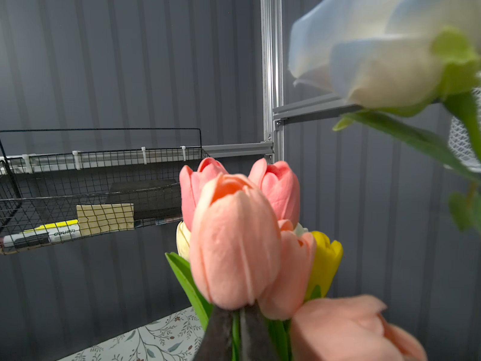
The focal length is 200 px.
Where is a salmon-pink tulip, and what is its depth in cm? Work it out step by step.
Position in the image: (234, 247)
Edge pixels: (191, 240), (280, 244)
Span in the image = sqrt((280 - 191)^2 + (244 - 240)^2) = 89 px
True span: about 3.4 cm
Depth = focal length * true span / span in the image = 200 * 3.4 / 89 = 7.6 cm
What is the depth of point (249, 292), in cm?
7.1
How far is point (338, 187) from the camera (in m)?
0.448
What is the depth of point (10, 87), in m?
0.369
